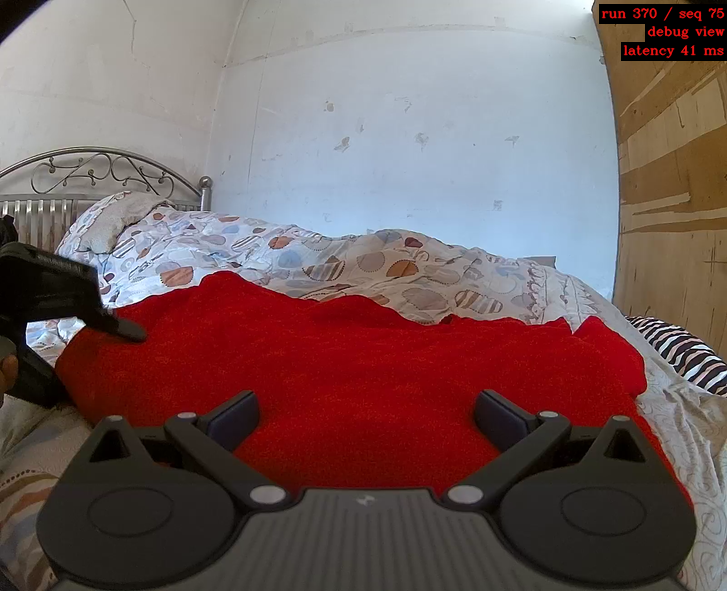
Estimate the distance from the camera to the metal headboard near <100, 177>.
1.16 meters
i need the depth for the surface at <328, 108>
1.58 meters
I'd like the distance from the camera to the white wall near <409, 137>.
1.48 meters
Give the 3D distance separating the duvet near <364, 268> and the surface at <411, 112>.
1.24 meters
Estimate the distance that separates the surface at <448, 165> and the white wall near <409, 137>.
0.24 meters
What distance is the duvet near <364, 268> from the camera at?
0.65 meters
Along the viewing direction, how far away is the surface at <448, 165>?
1.45 meters
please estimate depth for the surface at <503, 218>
1.41 meters
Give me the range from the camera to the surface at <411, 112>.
1.45 meters
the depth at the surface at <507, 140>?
1.33 meters
